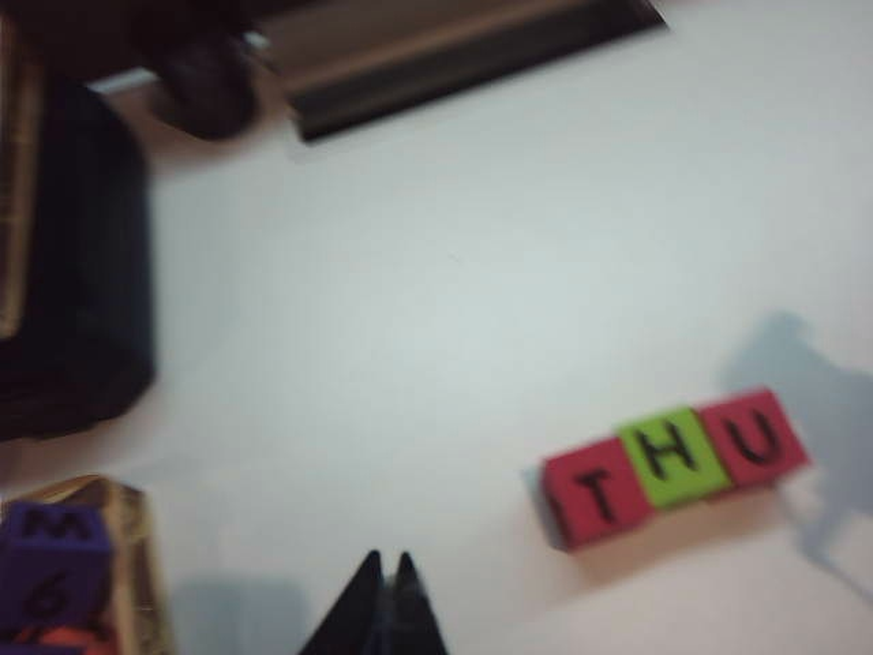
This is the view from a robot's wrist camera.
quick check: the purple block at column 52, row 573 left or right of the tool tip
left
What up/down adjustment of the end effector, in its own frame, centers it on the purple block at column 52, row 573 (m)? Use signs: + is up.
-0.208
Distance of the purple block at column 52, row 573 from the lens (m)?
0.347
